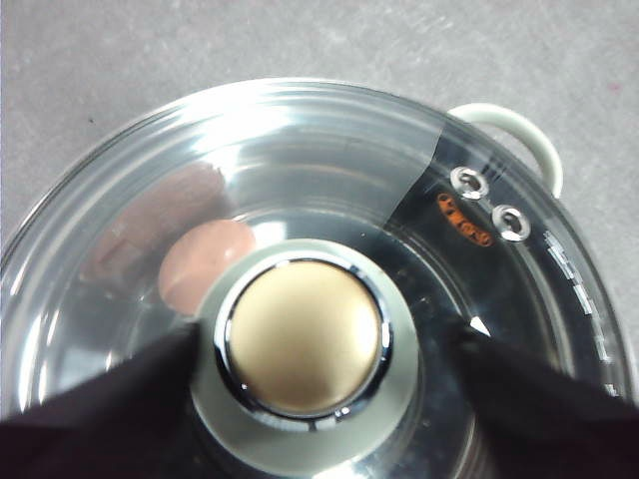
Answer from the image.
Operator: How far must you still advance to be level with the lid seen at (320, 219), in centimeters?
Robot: Approximately 12.4 cm
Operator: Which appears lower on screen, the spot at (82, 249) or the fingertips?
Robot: The fingertips
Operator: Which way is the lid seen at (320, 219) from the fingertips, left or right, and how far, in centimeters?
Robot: Left: 0.3 cm
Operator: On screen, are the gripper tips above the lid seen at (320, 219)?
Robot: No
